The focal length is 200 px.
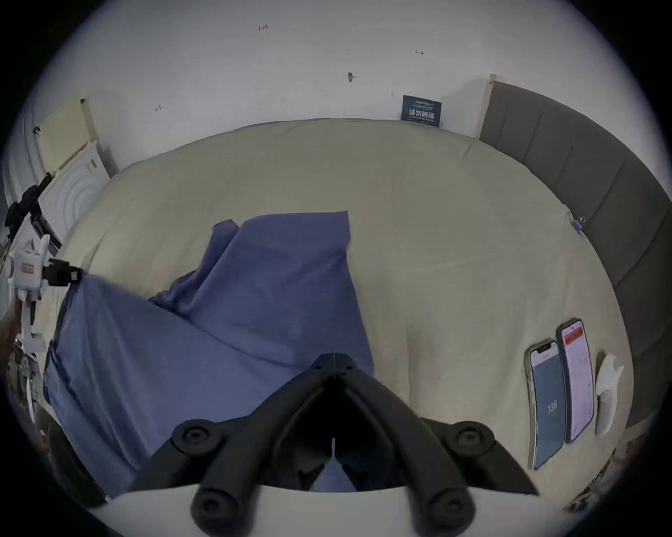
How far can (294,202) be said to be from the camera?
10.08 inches

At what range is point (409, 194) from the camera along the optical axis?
26.6 centimetres

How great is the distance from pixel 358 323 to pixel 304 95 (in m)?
0.89

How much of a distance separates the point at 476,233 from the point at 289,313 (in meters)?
0.25

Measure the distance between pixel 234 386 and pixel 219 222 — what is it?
0.21 m

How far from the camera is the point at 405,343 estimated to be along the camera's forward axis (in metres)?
0.15

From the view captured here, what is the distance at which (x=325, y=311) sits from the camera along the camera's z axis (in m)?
0.16

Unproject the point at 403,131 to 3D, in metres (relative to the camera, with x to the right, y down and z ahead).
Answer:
(0.208, -0.422, 0.495)

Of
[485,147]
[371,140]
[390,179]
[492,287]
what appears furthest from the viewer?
[485,147]

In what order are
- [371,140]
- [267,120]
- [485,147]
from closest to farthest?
[371,140] → [485,147] → [267,120]

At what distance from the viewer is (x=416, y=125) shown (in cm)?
58.4

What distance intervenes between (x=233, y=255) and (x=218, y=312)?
5.9cm

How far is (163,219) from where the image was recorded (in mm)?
255

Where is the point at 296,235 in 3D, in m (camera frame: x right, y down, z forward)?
(-0.041, -0.035, 0.201)

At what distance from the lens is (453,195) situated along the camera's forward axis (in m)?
0.27

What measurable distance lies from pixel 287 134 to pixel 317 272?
0.51 metres

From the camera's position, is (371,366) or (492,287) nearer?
(371,366)

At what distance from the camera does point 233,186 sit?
0.967 ft

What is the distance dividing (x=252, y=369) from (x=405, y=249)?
18.6 cm

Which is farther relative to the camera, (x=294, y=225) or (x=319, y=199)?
(x=319, y=199)

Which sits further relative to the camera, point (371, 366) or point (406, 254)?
point (406, 254)

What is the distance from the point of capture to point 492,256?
0.643ft

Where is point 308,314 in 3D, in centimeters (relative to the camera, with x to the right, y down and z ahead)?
(-2.3, 3.8, 16.2)
